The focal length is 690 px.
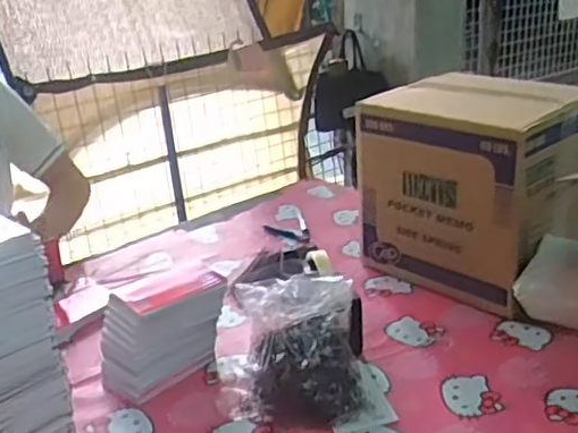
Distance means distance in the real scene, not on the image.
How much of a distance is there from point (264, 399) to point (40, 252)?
0.32 meters

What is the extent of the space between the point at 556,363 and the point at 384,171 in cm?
40.2

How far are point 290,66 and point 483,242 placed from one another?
1491 mm

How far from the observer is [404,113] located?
3.497 ft

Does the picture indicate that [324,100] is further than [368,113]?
Yes

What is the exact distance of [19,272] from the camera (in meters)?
0.69

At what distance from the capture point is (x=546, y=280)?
98.3 cm

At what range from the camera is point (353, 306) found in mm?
923

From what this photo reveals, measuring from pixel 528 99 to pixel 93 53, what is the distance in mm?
1290

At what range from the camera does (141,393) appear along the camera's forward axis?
888 millimetres

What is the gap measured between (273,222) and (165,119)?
2.529 feet

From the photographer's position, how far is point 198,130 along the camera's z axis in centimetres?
217.4

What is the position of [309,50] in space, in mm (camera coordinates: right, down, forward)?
(71, -572, 2367)

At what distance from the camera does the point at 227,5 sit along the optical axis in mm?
2237

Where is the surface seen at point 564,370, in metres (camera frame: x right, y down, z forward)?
(0.372, 0.207, 0.908)

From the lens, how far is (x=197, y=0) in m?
2.17

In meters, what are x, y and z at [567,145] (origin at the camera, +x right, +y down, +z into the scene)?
(0.442, -0.113, 1.070)

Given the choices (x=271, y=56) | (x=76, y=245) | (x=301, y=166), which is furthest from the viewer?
(x=301, y=166)

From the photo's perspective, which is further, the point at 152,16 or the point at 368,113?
the point at 152,16

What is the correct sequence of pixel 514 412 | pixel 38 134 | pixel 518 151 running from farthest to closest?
pixel 38 134, pixel 518 151, pixel 514 412

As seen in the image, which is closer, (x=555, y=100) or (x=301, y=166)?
(x=555, y=100)

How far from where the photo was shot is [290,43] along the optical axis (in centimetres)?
229.4

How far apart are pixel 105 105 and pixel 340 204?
835 mm
